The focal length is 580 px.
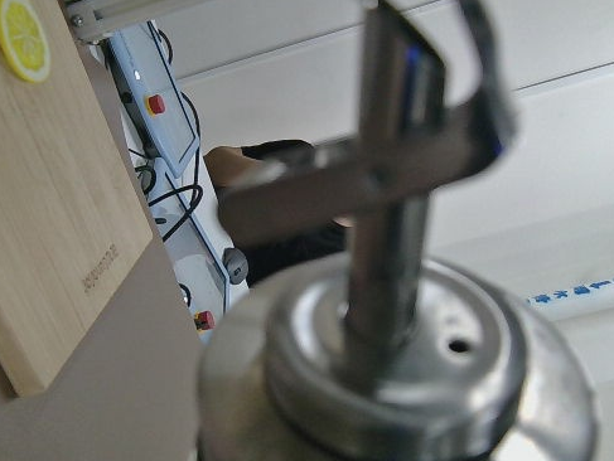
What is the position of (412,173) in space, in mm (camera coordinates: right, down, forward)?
(23, -13, 128)

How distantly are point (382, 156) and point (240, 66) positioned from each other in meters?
2.399

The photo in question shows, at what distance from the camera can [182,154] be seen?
3.347 ft

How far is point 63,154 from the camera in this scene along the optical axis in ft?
1.358

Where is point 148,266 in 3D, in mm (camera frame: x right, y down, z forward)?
(-151, 34, 552)

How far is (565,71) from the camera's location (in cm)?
234.8

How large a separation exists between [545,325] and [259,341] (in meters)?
0.079

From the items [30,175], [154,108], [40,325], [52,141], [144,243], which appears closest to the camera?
[40,325]

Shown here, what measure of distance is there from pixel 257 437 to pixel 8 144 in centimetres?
29.0

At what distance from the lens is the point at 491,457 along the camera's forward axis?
0.134 meters

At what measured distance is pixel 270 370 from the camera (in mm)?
143

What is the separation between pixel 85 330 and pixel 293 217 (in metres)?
0.289

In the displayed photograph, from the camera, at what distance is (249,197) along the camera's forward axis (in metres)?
0.142

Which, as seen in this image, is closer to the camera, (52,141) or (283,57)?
(52,141)

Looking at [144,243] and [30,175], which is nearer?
[30,175]

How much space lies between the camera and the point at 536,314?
0.163 meters

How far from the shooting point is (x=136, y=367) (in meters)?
0.475

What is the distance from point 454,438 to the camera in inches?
5.04

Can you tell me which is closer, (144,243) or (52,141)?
(52,141)

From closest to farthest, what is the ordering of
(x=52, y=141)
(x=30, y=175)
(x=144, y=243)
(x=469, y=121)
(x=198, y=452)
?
(x=469, y=121) < (x=198, y=452) < (x=30, y=175) < (x=52, y=141) < (x=144, y=243)

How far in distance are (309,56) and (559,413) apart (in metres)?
2.386

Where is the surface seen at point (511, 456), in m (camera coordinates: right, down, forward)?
(0.047, 0.053, 0.134)
